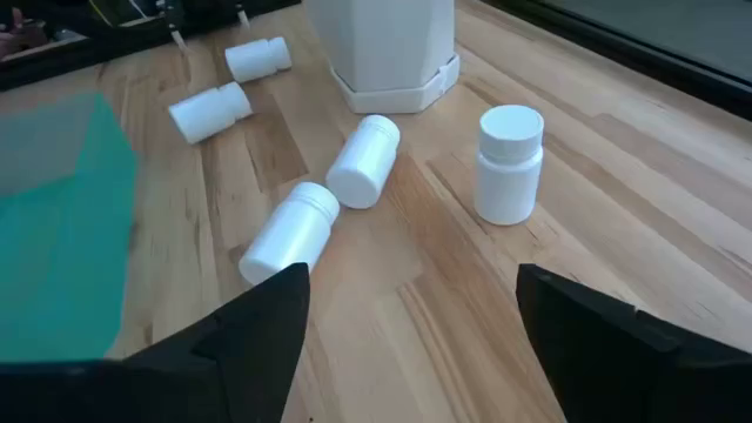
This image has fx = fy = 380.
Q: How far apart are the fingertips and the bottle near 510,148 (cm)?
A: 13.0 centimeters
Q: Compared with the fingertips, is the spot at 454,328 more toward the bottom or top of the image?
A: bottom
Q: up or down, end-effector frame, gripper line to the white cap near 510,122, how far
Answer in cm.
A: up: 2.7 centimeters
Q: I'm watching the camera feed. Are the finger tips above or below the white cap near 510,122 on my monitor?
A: below
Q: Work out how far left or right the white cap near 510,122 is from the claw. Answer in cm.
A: right: 6.3 centimeters
